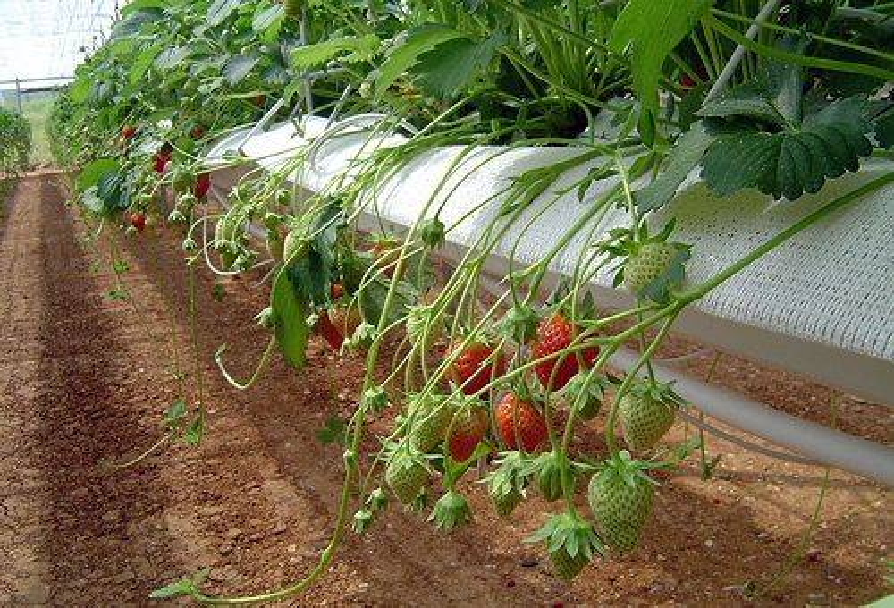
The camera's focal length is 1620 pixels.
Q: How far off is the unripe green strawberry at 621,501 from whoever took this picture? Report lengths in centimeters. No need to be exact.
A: 73 cm
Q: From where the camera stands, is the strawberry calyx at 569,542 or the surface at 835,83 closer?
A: the strawberry calyx at 569,542
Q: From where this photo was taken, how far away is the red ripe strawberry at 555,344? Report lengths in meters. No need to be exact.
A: 0.80 m
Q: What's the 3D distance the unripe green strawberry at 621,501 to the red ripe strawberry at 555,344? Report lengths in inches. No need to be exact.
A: 4 in
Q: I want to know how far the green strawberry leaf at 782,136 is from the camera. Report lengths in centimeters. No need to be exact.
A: 75 cm
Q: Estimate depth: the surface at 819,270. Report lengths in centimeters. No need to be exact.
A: 70 cm
